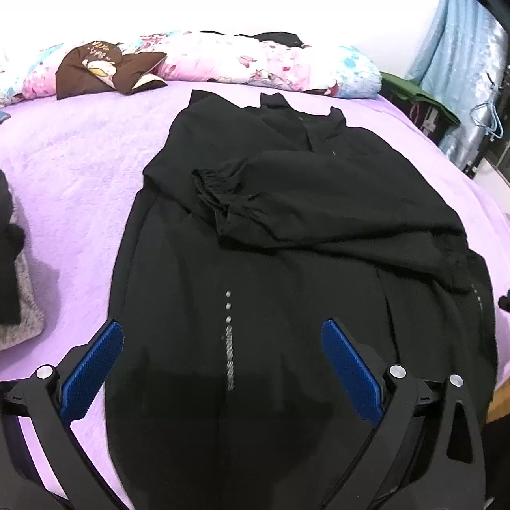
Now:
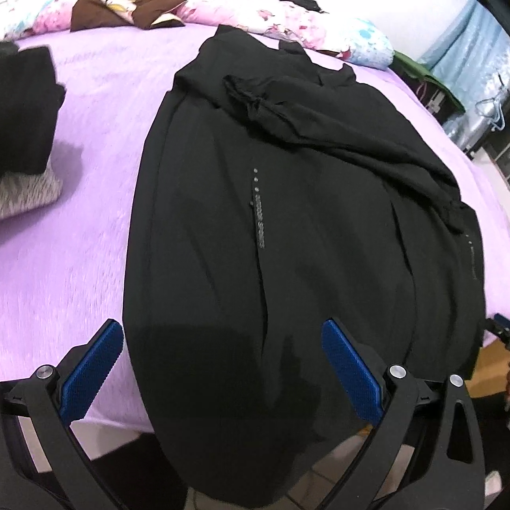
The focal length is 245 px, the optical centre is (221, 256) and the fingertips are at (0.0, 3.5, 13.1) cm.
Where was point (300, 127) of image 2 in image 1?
[277, 226]
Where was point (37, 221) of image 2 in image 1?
[28, 354]
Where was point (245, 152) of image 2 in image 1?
[216, 271]
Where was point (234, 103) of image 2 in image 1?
[204, 206]
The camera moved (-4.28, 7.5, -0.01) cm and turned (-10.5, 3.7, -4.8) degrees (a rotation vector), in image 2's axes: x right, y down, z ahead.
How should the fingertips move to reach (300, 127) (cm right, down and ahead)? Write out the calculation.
Match in image 1: (277, 226)
Lens distortion: too large to triangulate
Depth by eye ≈ 23.8 cm
Right of the camera ≈ 8.9 cm
Down from the camera ≈ -14.6 cm
From the fingertips = (right, down, depth) − fingertips = (8.9, -14.6, 23.8) − (0.0, 3.5, 13.1) = (8.9, -18.1, 10.7) cm
Is that point where the fingertips would close? no
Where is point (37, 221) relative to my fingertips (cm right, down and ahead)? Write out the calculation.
Match in image 1: (28, 354)
Lens distortion: too large to triangulate
Depth by eye ≈ 15.8 cm
Right of the camera ≈ -15.1 cm
Down from the camera ≈ -2.9 cm
From the fingertips = (right, down, depth) − fingertips = (-15.1, -2.9, 15.8) − (0.0, 3.5, 13.1) = (-15.1, -6.4, 2.7) cm
Is that point where the fingertips would close? no
